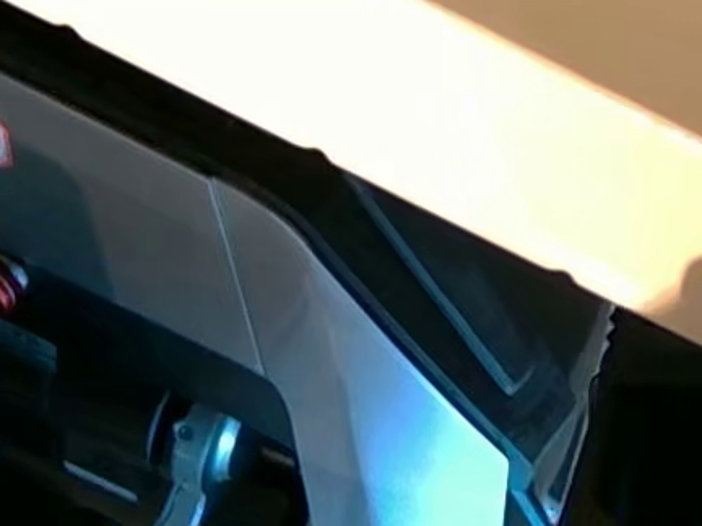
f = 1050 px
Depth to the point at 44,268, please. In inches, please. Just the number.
17.0
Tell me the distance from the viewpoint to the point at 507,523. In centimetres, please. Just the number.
44.0
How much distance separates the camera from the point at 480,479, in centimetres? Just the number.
41.9
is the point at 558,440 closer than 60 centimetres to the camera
yes
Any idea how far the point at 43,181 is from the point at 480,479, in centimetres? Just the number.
19.2
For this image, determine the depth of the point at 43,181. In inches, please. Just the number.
15.7
